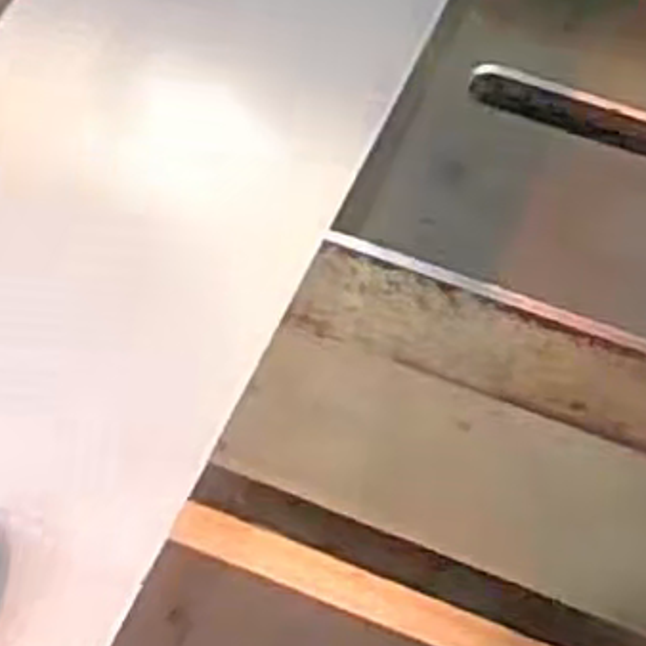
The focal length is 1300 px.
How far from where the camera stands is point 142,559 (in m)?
0.393

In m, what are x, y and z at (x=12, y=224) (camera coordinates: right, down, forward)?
(-0.105, -0.033, 0.450)

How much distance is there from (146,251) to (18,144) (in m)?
0.064

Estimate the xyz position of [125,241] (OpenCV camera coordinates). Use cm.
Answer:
(-6.6, -2.7, 44.4)

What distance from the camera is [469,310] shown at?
676 millimetres

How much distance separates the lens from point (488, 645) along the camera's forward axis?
1.354 meters

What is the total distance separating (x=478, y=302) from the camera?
2.187 ft

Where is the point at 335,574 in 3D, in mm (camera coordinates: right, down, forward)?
(14, 265, 1380)

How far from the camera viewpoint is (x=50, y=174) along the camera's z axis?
0.456m

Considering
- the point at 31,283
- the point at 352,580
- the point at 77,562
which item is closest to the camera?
the point at 77,562

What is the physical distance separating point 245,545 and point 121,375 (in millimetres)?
977

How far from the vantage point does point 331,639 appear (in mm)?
1382

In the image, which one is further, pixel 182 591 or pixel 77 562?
pixel 182 591

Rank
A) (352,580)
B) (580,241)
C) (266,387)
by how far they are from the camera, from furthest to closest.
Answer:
(352,580) → (266,387) → (580,241)

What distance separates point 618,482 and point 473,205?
0.635 metres

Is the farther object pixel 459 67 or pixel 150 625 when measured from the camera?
pixel 150 625

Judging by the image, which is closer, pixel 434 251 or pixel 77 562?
pixel 77 562

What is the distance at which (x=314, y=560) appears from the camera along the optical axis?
1379 mm

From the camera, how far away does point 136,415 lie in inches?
16.38

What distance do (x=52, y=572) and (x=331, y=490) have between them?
85.7 cm

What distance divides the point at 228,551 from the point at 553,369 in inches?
29.19

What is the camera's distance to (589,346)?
0.654 meters

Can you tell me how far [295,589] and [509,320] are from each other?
0.779 meters
